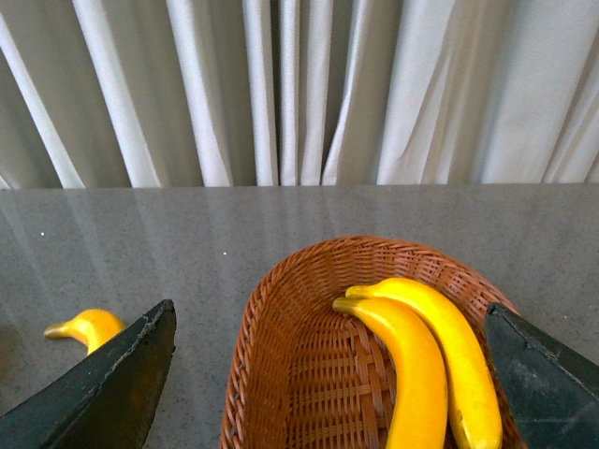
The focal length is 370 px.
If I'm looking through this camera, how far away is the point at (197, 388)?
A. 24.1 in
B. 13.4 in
B

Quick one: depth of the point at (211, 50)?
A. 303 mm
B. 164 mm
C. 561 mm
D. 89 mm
C

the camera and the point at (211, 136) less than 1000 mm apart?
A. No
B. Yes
B

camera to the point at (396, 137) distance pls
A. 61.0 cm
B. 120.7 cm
A

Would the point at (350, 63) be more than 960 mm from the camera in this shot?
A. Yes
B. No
B

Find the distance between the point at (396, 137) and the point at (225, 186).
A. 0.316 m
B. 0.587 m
A

